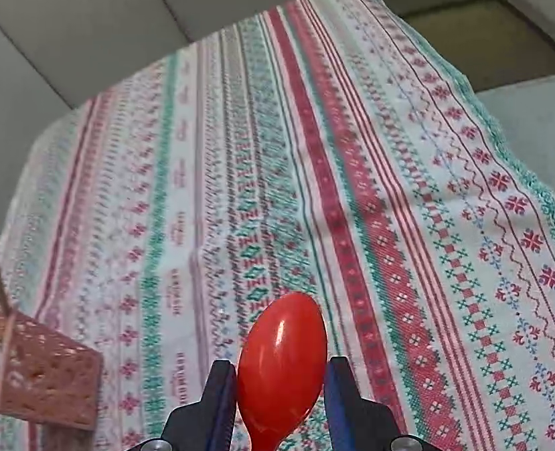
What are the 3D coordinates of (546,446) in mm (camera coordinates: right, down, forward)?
(152, 120, 170)

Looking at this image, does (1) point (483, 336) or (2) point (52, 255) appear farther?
(2) point (52, 255)

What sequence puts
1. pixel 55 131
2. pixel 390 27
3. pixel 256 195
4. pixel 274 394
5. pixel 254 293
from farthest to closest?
pixel 55 131, pixel 390 27, pixel 256 195, pixel 254 293, pixel 274 394

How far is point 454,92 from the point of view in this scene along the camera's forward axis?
1.116 feet

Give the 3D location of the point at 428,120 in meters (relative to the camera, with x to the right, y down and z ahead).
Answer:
(0.128, -0.092, 0.330)

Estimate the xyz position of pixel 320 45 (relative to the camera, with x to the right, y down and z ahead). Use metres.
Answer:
(0.049, -0.212, 0.450)

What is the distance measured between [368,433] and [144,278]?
0.29m

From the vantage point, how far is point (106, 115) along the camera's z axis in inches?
21.99

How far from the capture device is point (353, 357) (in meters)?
0.24

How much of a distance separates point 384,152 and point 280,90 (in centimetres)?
15.6

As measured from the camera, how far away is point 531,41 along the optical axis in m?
0.79

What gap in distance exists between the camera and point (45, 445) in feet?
0.94

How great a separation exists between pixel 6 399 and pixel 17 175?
29.96 inches

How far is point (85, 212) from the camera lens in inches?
17.52

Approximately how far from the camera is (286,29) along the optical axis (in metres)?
0.50

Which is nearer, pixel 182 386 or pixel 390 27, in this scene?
pixel 182 386

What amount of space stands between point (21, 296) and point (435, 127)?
0.47 m

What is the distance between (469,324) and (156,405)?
0.22 m

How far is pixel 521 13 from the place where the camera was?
2.814ft

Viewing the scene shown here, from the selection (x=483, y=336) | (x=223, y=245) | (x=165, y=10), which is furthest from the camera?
(x=165, y=10)

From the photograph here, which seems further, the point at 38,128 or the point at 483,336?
the point at 38,128

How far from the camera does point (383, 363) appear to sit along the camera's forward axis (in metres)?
0.23

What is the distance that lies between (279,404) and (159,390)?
0.20 metres
